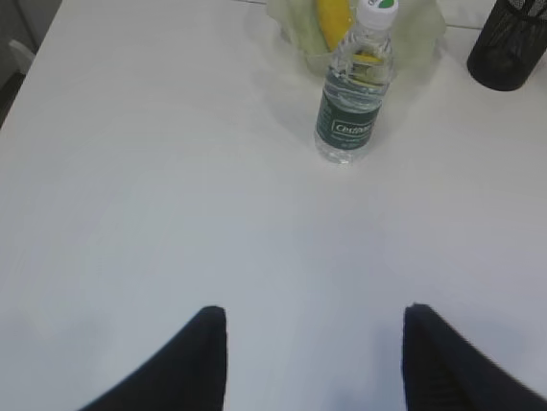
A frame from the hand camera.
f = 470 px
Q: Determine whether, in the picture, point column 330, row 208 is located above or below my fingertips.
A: In the picture, point column 330, row 208 is above the fingertips.
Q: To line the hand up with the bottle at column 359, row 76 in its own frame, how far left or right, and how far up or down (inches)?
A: Move 1.6 inches to the right and 1.5 inches up.
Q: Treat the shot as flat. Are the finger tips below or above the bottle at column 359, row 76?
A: The finger tips appear below the bottle at column 359, row 76 in the shot.
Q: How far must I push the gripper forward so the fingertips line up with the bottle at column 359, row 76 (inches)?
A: 13.0 inches more.
